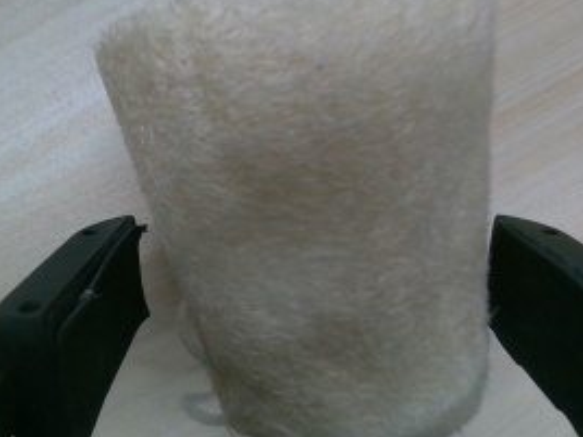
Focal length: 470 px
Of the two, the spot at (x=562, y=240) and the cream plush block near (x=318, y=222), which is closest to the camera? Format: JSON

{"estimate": "cream plush block near (x=318, y=222)"}

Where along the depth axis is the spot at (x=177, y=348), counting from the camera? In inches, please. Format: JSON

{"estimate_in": 5.1}

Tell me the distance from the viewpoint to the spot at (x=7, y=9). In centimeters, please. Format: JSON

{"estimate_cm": 10.7}

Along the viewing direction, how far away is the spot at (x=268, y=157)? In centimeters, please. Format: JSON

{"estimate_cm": 6.2}

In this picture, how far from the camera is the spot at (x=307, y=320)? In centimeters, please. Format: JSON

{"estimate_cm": 7.0}

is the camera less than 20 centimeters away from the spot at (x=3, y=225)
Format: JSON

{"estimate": true}

